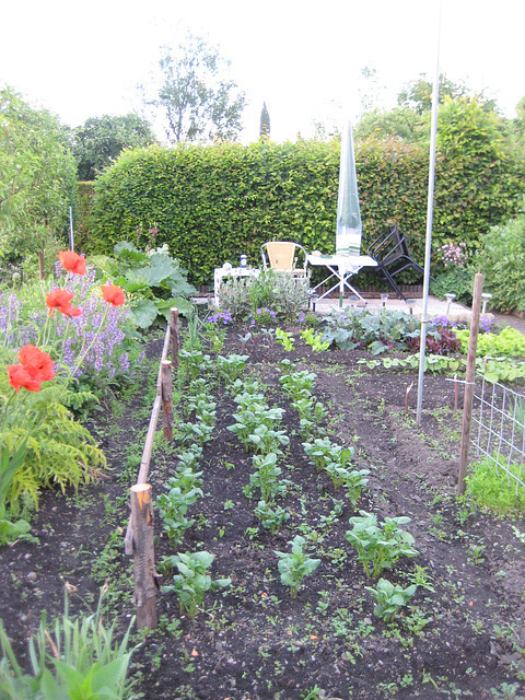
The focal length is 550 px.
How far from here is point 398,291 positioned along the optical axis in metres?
7.98

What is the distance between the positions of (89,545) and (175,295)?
16.1 feet

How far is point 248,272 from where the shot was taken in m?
7.31

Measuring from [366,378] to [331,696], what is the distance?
3296 mm

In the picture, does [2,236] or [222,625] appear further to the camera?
[2,236]

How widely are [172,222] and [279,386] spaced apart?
16.7 ft

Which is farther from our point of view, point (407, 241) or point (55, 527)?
point (407, 241)

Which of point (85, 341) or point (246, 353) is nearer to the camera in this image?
point (85, 341)

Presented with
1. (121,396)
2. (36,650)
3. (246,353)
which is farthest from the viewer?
(246,353)

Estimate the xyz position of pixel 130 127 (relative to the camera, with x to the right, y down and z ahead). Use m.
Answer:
(-4.52, -7.63, 18.84)

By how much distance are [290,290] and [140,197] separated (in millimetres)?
3477

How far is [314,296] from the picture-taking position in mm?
8578

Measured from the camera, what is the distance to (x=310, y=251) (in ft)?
29.1

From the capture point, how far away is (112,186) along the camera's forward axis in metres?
8.72

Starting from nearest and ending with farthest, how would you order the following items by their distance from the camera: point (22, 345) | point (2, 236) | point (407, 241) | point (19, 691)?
point (19, 691) < point (22, 345) < point (2, 236) < point (407, 241)

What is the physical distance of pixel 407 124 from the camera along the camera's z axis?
1736cm

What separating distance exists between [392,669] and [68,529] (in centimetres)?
138

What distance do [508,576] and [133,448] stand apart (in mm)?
1953

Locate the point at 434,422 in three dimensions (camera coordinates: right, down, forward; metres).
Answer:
(1.21, 0.51, 3.87)

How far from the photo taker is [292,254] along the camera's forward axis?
27.2ft

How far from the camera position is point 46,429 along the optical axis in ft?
8.55

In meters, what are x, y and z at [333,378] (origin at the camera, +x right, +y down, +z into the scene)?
(0.61, 0.25, 4.74)

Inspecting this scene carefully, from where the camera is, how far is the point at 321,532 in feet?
8.20
